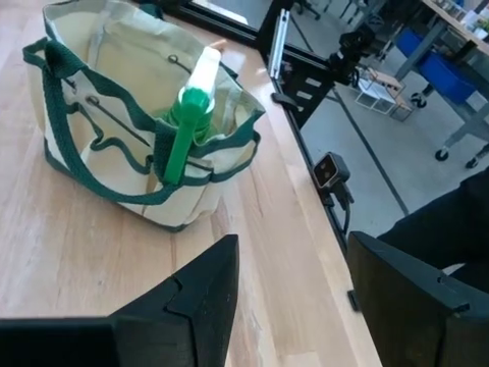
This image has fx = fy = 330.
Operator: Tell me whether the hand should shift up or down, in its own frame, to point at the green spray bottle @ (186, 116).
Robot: Up.
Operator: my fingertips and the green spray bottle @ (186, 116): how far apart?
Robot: 12.1 cm.
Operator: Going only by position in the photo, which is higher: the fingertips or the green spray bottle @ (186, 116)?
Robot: The green spray bottle @ (186, 116).
